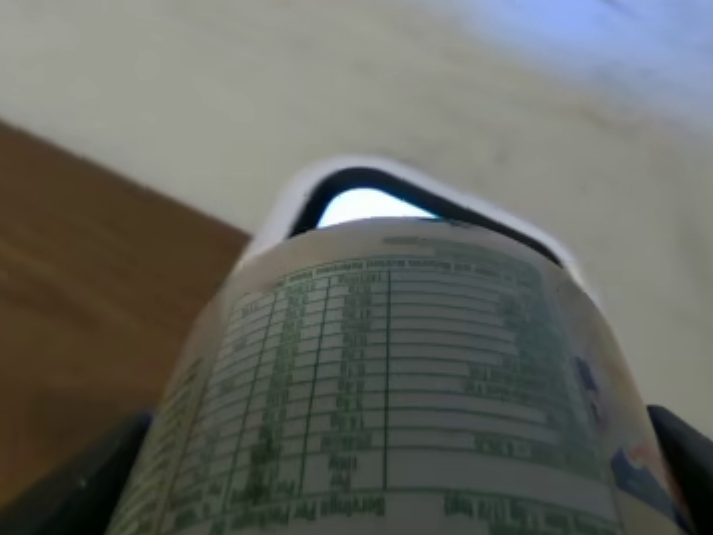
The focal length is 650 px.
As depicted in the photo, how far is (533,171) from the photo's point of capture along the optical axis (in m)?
0.210

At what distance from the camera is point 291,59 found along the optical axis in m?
0.212

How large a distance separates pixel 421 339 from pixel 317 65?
160 mm

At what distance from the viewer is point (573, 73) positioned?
0.606 ft

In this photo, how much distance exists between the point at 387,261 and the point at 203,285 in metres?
0.183

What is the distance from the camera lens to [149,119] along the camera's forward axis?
0.819 ft

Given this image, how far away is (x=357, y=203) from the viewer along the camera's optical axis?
17.6 cm

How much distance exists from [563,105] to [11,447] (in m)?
0.193

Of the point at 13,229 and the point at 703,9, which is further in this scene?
the point at 13,229

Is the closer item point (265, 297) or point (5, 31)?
point (265, 297)

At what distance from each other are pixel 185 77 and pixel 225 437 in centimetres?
18.9

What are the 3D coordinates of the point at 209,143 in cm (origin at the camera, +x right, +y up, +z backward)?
(-5.5, 4.7, -24.8)

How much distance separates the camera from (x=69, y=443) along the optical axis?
0.666ft

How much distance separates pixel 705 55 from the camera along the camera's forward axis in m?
0.170

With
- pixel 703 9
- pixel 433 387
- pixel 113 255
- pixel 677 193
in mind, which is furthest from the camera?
pixel 113 255

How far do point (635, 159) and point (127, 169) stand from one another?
0.198m

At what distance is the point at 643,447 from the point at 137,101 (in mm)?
224

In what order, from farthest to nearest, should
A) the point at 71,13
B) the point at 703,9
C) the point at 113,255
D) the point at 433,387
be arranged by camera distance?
the point at 113,255 → the point at 71,13 → the point at 703,9 → the point at 433,387

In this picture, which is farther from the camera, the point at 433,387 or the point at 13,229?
the point at 13,229

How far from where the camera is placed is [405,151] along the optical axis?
0.220m

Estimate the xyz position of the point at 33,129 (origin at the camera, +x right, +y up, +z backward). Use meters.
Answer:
(-0.135, 0.058, -0.278)

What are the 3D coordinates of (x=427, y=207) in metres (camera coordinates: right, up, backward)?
(0.020, 0.017, -0.181)

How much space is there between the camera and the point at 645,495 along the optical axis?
65mm
